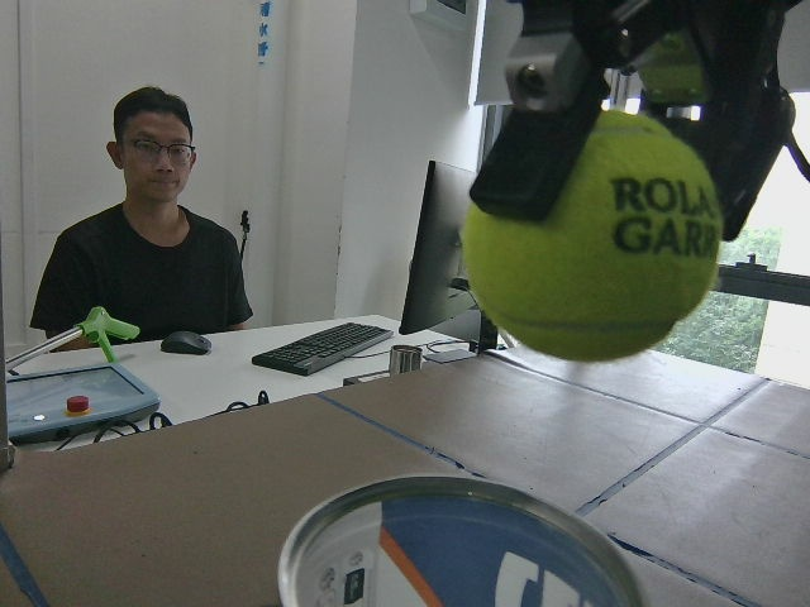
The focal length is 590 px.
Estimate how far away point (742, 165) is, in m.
0.195
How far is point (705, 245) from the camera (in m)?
0.155
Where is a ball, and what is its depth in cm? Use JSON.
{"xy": [589, 283], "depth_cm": 15.3}
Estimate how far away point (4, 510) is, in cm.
48.5
